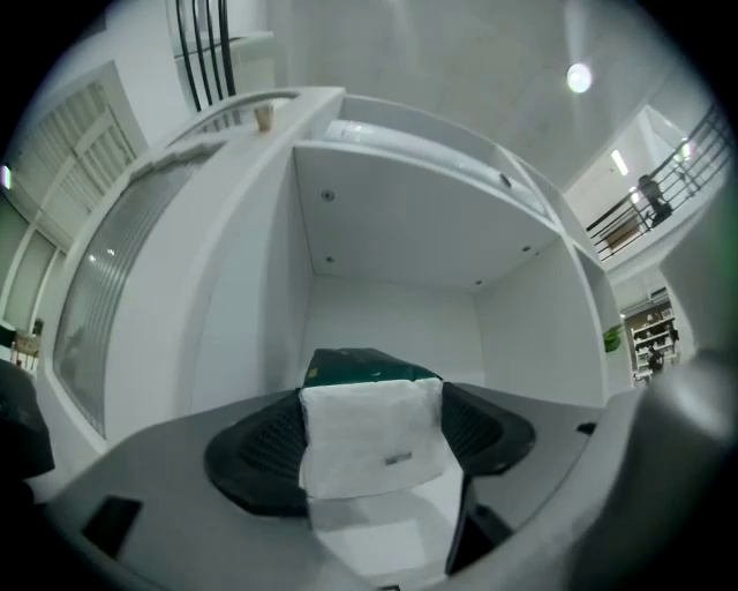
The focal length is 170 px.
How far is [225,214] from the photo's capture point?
0.240 ft

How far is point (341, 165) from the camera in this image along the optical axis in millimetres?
145

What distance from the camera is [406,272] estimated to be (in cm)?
32.9

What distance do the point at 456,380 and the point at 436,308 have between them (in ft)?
0.51

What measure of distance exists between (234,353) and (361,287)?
27.0cm

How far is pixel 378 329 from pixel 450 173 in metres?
0.27

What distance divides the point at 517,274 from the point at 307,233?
1.242 feet

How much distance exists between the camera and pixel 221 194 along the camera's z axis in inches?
3.00

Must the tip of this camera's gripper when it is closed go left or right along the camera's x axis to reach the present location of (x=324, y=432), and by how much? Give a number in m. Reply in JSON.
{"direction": "left", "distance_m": 0.029}

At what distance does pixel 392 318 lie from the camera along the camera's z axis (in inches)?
13.29

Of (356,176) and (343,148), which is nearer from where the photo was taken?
(343,148)

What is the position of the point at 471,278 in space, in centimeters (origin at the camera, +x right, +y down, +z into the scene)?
(20.7, -4.3, 33.4)

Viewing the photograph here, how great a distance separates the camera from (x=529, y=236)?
7.94 inches

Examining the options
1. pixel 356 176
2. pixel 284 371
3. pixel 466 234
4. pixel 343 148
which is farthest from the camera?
pixel 466 234

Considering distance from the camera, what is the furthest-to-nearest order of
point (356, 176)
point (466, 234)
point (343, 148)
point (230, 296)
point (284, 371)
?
point (466, 234), point (284, 371), point (356, 176), point (343, 148), point (230, 296)

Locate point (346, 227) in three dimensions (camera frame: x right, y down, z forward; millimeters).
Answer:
(-34, -97, 226)

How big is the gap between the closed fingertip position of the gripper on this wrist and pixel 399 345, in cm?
21.9

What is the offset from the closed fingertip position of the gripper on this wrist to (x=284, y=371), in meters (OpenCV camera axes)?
(-0.115, 0.035, 0.081)

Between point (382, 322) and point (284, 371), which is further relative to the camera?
point (382, 322)

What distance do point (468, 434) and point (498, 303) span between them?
356 mm

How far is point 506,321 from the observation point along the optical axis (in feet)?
0.97

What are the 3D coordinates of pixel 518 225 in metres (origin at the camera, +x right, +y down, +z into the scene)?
(0.203, -0.102, 0.189)

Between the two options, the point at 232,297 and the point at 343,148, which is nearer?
the point at 232,297

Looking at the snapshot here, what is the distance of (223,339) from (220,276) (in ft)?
0.12

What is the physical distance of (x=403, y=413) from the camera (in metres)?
0.07

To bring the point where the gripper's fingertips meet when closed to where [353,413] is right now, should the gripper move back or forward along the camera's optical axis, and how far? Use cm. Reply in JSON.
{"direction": "back", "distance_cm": 4.2}

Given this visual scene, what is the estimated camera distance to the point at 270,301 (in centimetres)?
14.6
